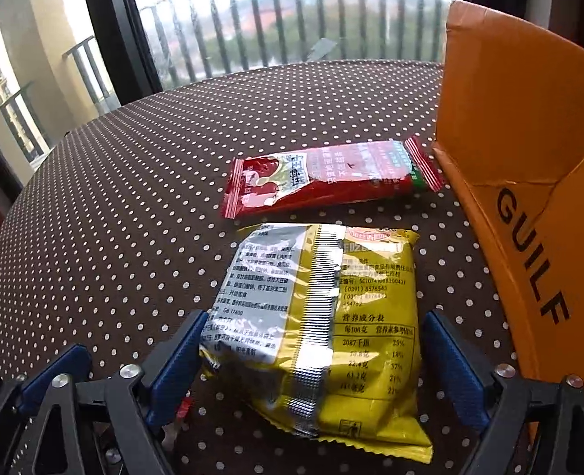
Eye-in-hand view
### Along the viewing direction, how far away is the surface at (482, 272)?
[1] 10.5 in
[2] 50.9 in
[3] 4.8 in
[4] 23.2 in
[3] 4.8 in

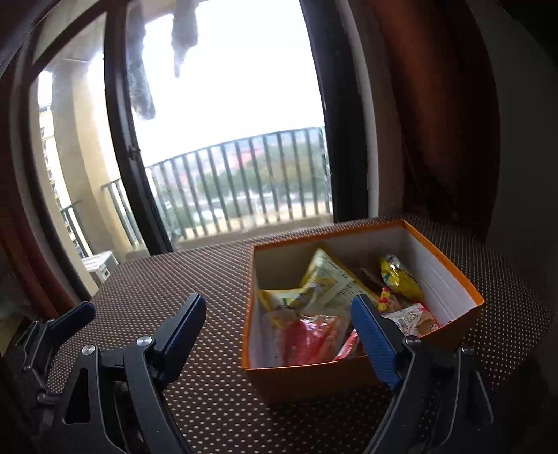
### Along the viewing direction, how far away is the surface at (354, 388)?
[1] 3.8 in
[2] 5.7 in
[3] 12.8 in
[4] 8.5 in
[4] 8.5 in

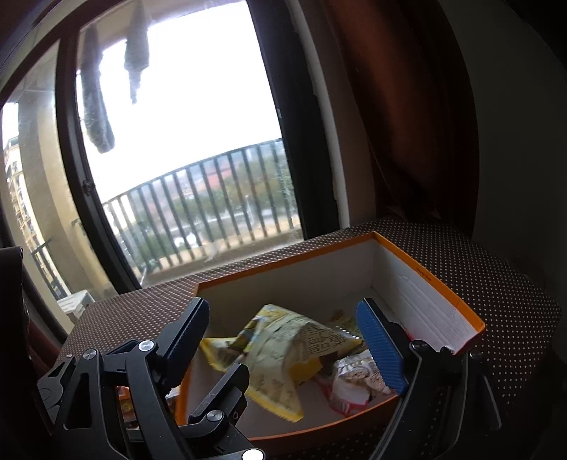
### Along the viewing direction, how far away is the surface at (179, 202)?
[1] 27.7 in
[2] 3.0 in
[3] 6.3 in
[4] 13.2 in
[1] 27.7 in

